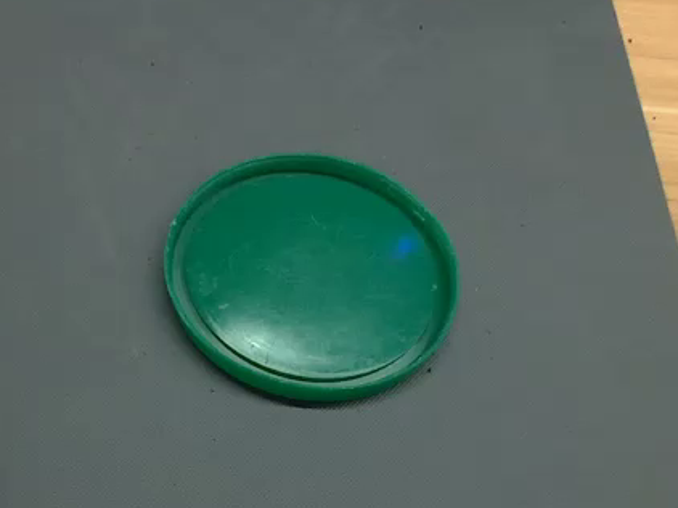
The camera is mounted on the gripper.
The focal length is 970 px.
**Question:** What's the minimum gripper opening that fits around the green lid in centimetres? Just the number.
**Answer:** 8.5

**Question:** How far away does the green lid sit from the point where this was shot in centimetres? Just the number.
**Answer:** 28.5

